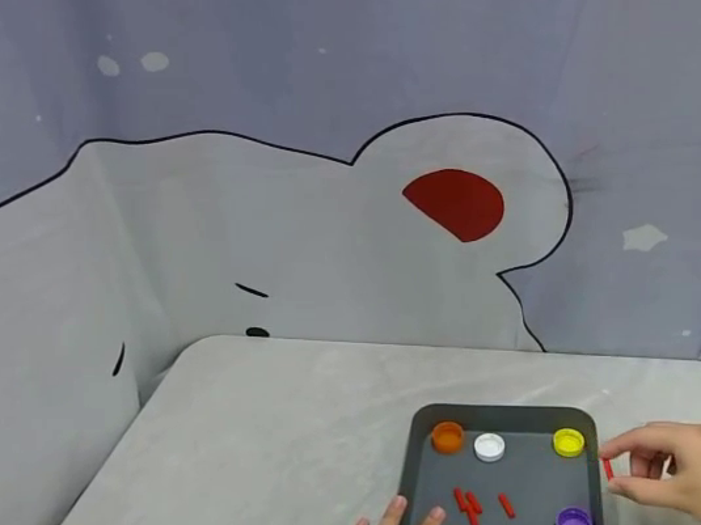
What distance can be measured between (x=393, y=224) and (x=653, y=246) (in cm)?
28.2

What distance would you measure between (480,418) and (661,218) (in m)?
0.302

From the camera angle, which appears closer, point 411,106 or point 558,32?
point 558,32

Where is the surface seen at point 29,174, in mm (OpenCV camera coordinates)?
(-290, -90, 642)

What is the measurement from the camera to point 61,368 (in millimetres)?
699

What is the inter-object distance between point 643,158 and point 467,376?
34.3 centimetres

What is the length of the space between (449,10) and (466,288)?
339mm

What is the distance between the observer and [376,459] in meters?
0.685

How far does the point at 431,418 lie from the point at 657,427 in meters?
0.259

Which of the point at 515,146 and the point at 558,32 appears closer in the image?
the point at 558,32

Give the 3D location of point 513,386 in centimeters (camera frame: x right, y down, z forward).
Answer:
(18.9, 15.9, 72.4)

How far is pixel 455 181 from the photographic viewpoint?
0.650m

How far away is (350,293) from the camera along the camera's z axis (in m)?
0.786

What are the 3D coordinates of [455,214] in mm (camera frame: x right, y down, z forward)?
(113, -57, 675)

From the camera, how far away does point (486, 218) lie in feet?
2.194

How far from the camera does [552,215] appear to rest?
62.7 cm

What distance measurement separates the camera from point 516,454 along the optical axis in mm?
645

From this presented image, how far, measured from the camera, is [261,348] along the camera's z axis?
851 millimetres

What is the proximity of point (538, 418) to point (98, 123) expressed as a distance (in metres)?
0.563

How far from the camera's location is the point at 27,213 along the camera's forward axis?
25.63 inches
